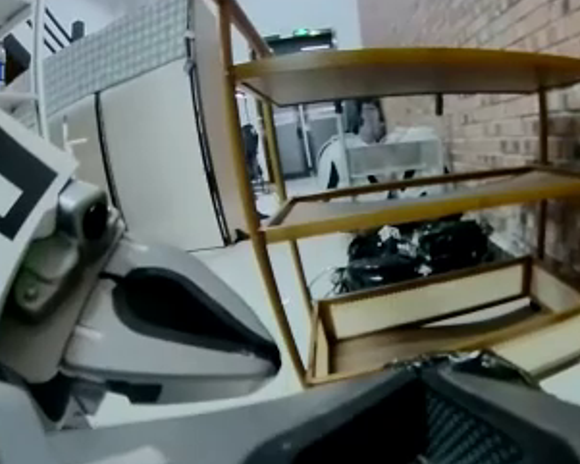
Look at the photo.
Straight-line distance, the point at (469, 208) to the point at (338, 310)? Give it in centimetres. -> 48.0
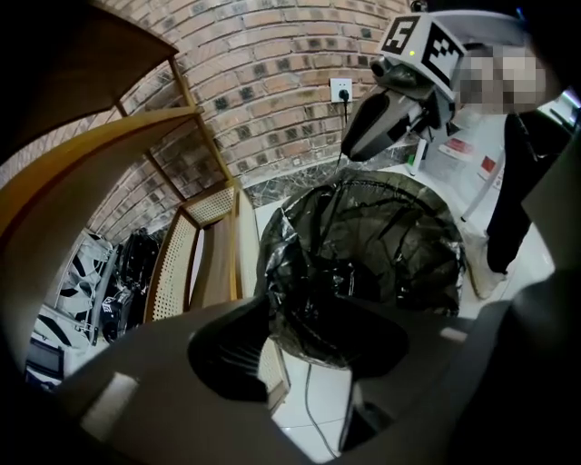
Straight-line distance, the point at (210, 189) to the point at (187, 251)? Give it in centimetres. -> 26.3
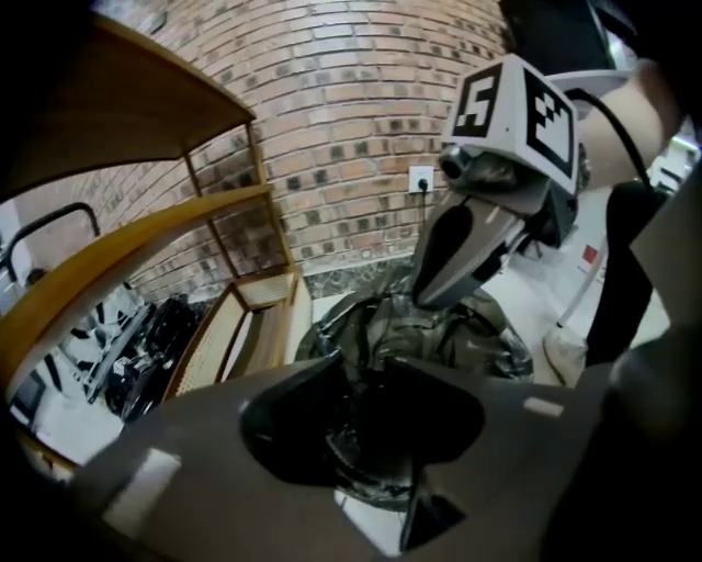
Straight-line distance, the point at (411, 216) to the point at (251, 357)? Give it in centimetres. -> 72.8
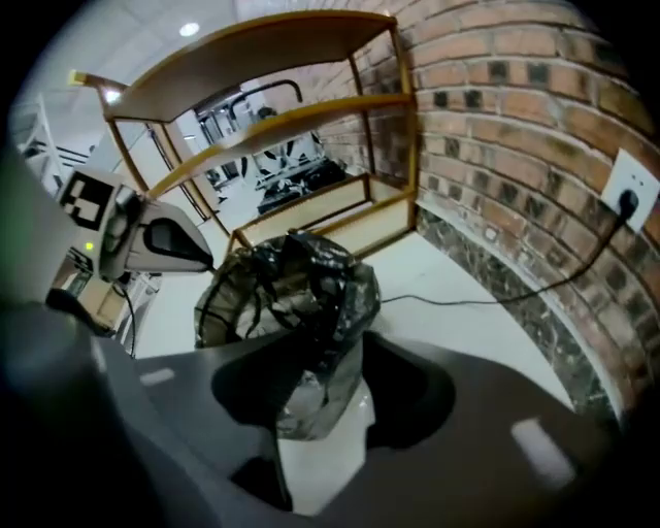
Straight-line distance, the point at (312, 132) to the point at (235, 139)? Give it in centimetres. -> 116.2
